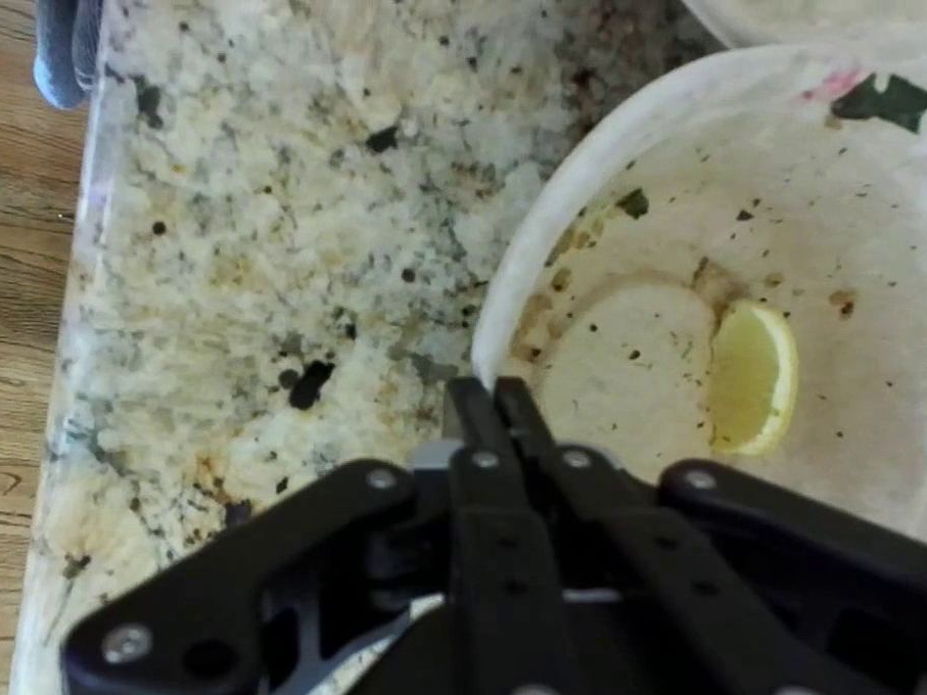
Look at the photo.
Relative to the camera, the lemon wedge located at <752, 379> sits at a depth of 9.5 in.
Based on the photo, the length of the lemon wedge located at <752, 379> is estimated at 1.9 in.
